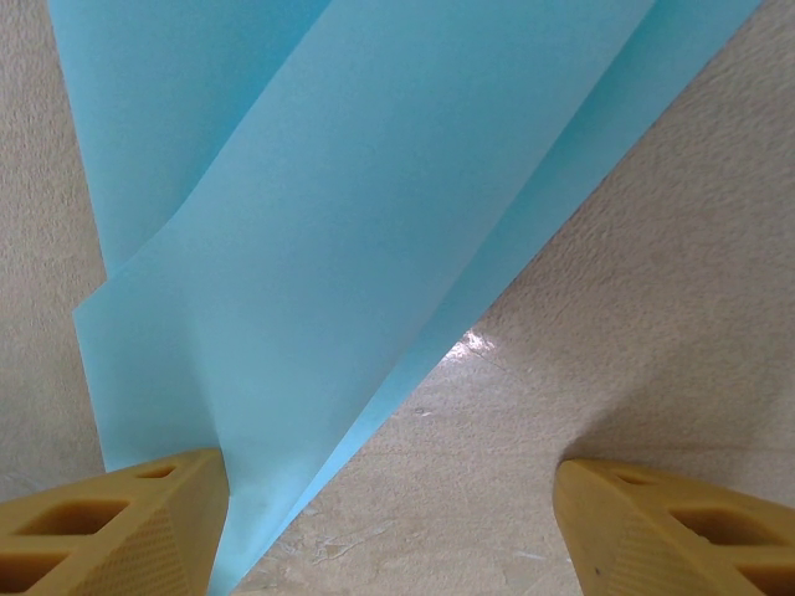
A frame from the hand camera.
1. What side-to-side motion aligns the claw with the blue sheet at pixel x=413, y=149 in centimetres?
0.2 cm to the right or so.
2. Looking through the gripper camera, what's the vertical distance between the gripper's aim line and the blue sheet at pixel x=413, y=149 in centimetres?
Moving 6.1 cm up aligns it.
3. What's the camera depth reading for the blue sheet at pixel x=413, y=149 in centimetres?
Depth: 6.4 cm.
